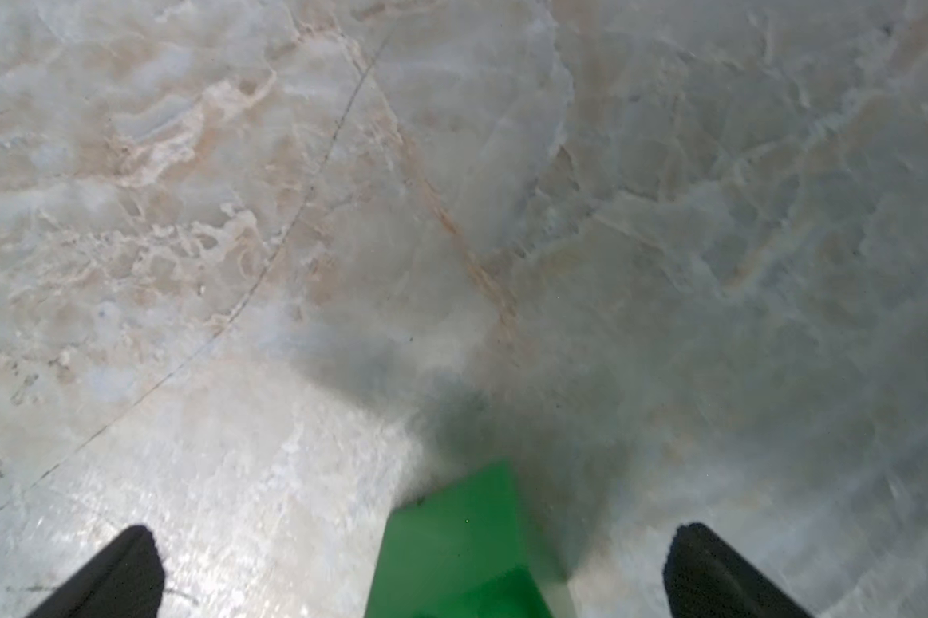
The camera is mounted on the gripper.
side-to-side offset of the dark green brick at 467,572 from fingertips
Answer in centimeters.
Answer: right by 1.1
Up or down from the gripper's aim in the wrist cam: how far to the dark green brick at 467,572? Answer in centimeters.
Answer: down by 0.2
